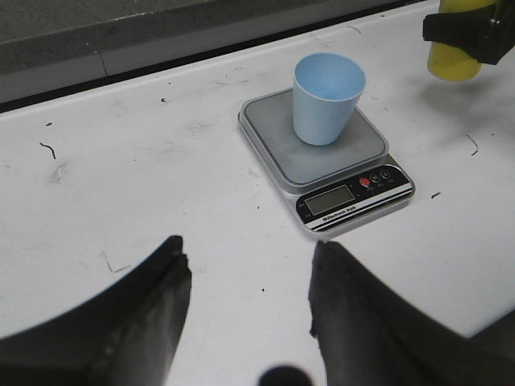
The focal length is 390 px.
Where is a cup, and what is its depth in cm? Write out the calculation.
Location: (330, 80)
Edge pixels: (329, 53), (329, 143)
Span in the image = 143 - 53 = 90 px
Real span ≈ 9.8 cm
Depth = focal length · real span / span in the image = 390 · 9.8 / 90 = 42.5 cm
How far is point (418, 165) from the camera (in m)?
0.499
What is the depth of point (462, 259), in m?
0.423
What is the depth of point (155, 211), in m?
0.440
